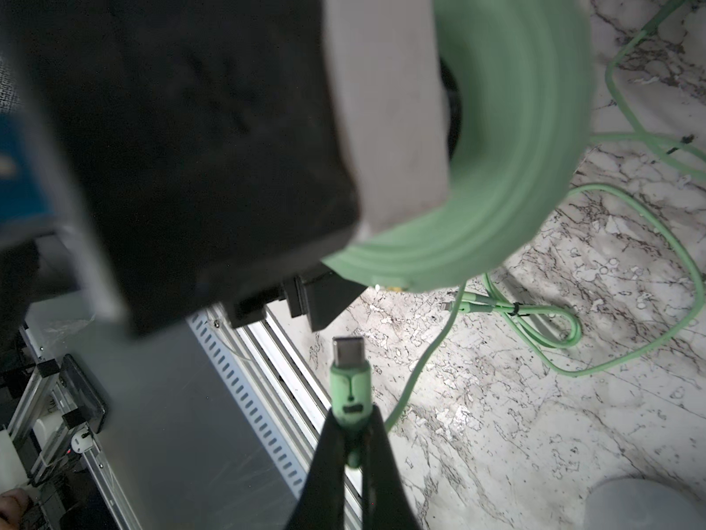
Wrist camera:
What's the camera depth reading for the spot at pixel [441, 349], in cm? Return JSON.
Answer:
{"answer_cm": 28.4}
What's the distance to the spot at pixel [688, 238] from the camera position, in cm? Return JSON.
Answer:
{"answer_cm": 20.3}
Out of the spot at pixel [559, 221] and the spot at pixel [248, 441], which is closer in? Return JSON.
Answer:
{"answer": "spot at pixel [559, 221]"}
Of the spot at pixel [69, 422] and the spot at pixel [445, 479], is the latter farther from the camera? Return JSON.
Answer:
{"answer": false}
